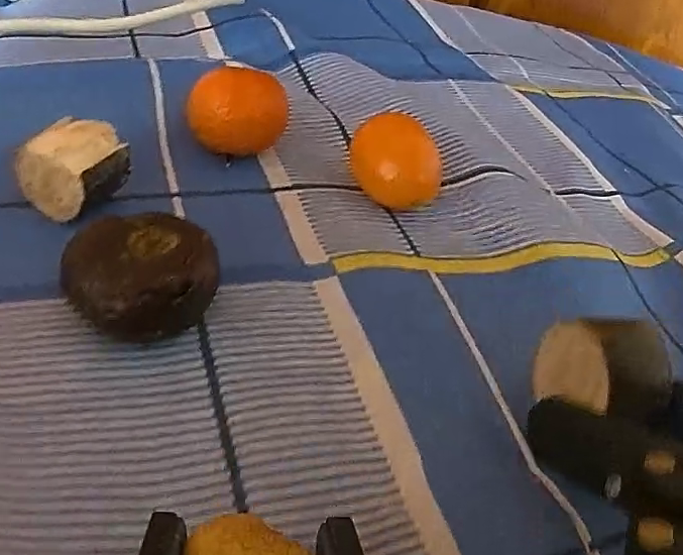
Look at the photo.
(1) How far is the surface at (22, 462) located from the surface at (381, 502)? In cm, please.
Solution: 8.4 cm.
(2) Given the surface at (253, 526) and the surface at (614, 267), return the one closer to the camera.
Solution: The surface at (253, 526).
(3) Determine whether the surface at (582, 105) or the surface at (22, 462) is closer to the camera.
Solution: The surface at (22, 462).
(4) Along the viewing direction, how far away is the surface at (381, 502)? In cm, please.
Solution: 13.7 cm.
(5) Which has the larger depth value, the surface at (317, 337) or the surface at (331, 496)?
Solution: The surface at (317, 337).
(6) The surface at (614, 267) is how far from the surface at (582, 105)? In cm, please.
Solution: 17.9 cm.
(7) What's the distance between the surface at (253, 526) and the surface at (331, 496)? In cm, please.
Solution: 3.3 cm.
